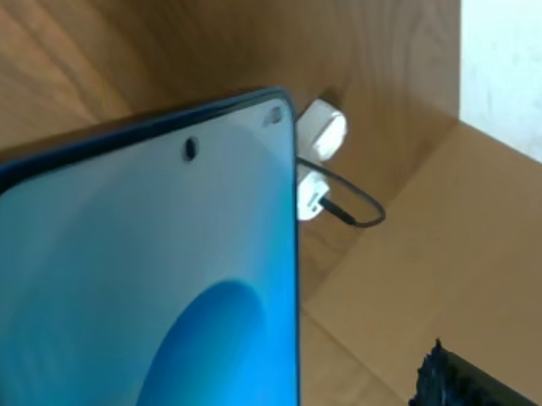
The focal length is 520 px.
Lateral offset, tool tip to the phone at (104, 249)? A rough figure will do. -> About 0.01 metres left.
